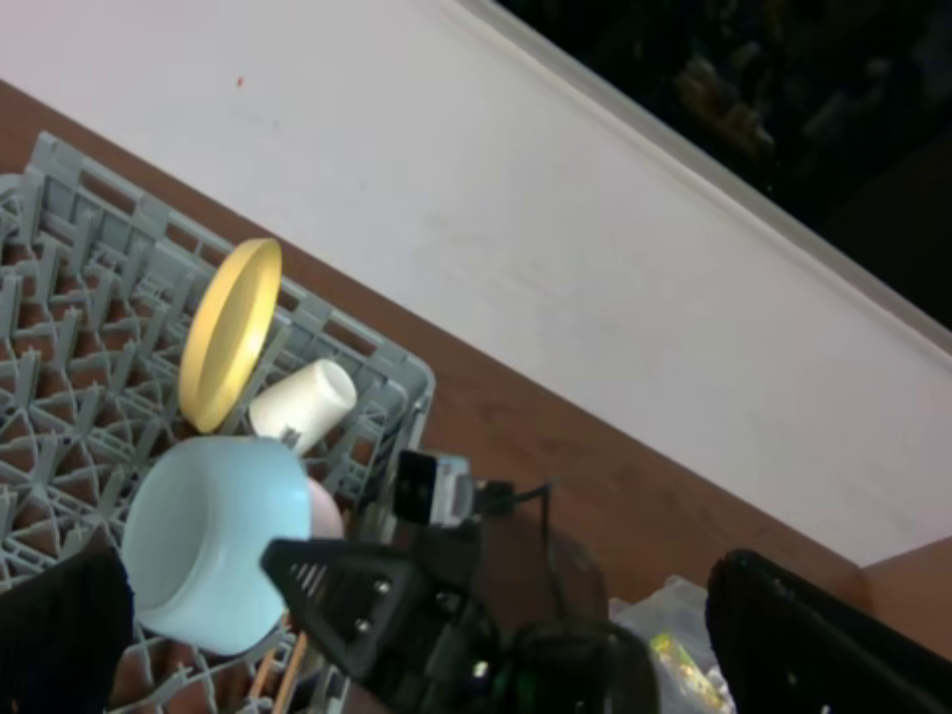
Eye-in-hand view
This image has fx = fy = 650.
<question>Is the separation between the light blue bowl @ [221, 498] and the tool tip below 500 millimetres?
A: No
B: Yes</question>
<answer>B</answer>
